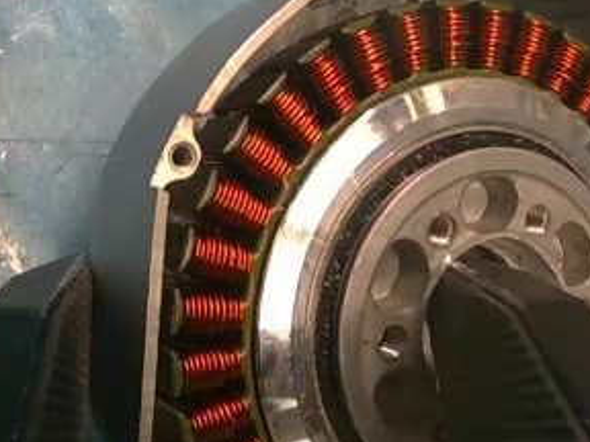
What is the Euclidean distance between pixel 232,189 and pixel 586,209, in inches?
Answer: 1.9 inches
Distance of pixel 113,154 from the lens, in inches?
Answer: 4.5 inches
Find the depth of pixel 306,74. Give it in inches.
Answer: 3.9 inches
When you look at this picture and think about how far things are from the camera, which would you say is nearer, pixel 105,338 or pixel 529,387?
Answer: pixel 529,387
What's the camera depth reading for pixel 586,209, in inches?
Answer: 4.5 inches
what is distance of pixel 330,89 to the camera
Give it in inches.
Answer: 3.9 inches
how far is pixel 529,387 from pixel 113,154 in real life
Give it in inches.
Answer: 2.5 inches
What's the distance from my viewpoint to pixel 232,189, in inches?
Answer: 3.8 inches
